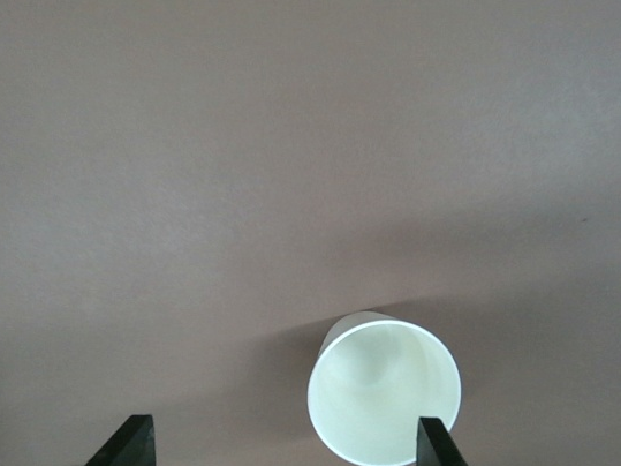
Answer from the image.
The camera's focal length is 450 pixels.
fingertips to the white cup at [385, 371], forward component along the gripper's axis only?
14.1 centimeters
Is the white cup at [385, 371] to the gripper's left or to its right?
right
